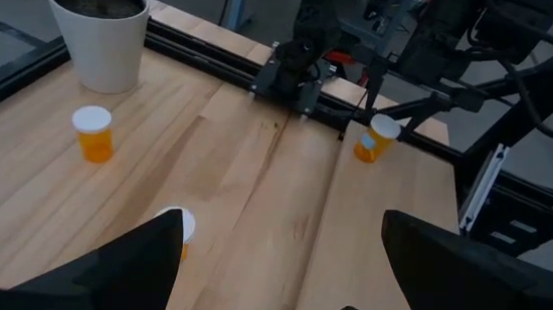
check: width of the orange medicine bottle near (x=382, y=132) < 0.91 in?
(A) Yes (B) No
B
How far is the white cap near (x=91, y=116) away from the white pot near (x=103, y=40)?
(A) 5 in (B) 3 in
A
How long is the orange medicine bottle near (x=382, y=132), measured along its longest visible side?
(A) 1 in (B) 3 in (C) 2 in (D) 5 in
B
